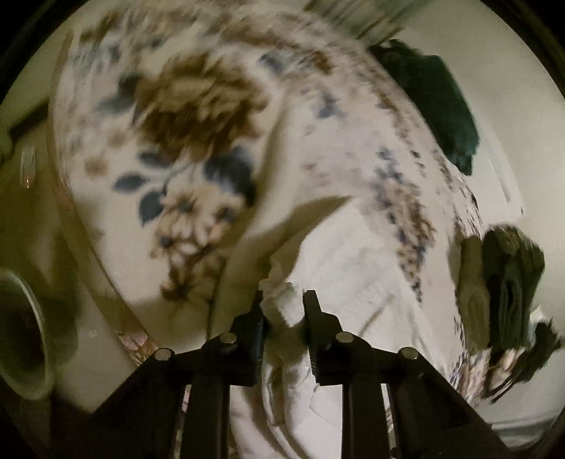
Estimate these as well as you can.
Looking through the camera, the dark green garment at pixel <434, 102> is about 71.2 centimeters away.
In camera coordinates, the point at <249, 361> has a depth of 6.7 centimeters.
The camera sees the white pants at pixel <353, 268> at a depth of 19.2 centimeters.
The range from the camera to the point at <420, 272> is 26.5 centimeters.
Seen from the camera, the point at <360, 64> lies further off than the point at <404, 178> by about 16.5 centimeters.
